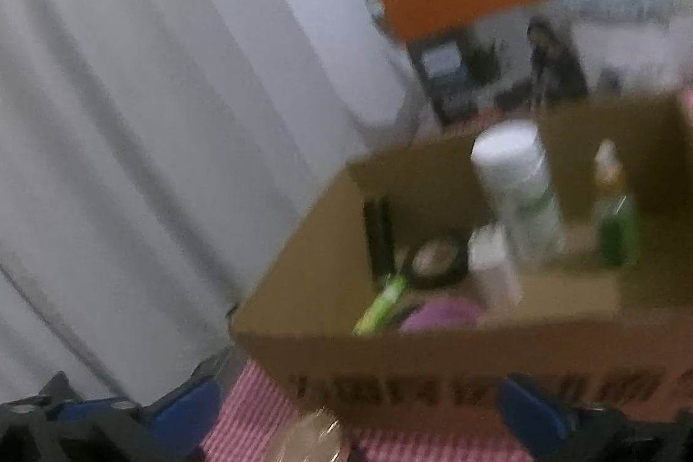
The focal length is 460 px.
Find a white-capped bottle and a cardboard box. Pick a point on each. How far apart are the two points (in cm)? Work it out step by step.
White-capped bottle: pixel (510, 154), depth: about 30.3 cm
Cardboard box: pixel (661, 336), depth: about 15.4 cm
Offset in the image plane: about 10.7 cm
Depth offset = 30.3 - 15.4 = 14.9 cm
Distance = sqrt(offset in the image plane^2 + depth offset^2) = sqrt(10.7^2 + 14.9^2) = 18.3 cm
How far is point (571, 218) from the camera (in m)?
0.37
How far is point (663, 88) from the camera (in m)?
1.29
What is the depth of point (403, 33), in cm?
103.6
